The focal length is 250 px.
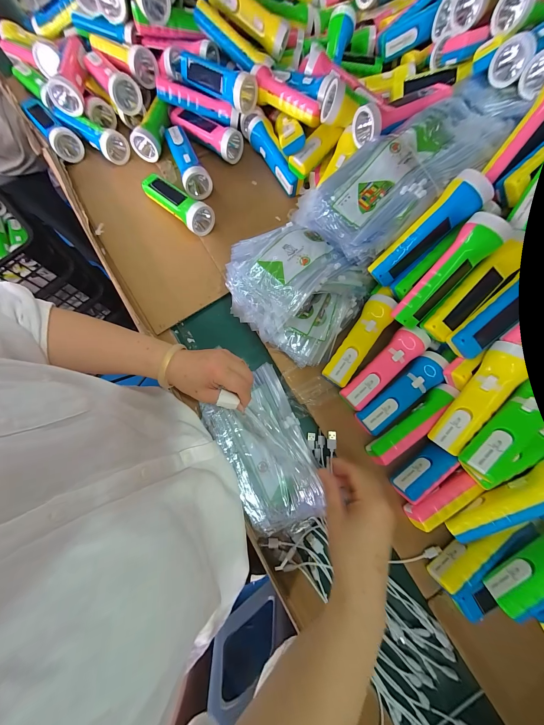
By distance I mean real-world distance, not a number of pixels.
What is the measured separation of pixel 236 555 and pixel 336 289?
401mm

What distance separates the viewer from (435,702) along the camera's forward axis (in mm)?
337

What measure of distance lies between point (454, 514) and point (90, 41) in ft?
3.58

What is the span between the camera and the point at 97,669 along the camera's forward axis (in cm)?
14.9

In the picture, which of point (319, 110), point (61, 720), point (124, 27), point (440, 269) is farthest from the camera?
point (124, 27)

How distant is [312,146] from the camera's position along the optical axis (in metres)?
0.43

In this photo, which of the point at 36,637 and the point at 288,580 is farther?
the point at 288,580

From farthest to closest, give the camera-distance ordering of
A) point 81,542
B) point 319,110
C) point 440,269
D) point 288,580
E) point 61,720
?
point 319,110 → point 288,580 → point 440,269 → point 81,542 → point 61,720

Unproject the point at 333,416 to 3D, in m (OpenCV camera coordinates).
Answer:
(0.101, 0.089, 0.404)

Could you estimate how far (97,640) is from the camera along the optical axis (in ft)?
0.51

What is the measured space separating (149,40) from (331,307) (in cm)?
65.9

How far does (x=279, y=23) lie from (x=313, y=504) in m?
0.89

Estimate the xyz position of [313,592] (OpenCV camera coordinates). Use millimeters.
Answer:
(60, 335, 359)

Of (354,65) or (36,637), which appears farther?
(354,65)

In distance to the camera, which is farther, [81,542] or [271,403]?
[271,403]

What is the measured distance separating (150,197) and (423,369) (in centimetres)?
60.5

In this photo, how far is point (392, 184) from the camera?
0.37m

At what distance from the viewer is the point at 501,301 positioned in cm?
33.4

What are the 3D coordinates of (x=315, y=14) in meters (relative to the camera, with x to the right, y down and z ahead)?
(0.095, -0.753, 0.534)

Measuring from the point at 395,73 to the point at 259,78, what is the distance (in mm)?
287

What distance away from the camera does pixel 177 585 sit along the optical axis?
8.36 inches

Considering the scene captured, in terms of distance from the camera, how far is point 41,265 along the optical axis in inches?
26.02

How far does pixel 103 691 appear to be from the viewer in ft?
0.48
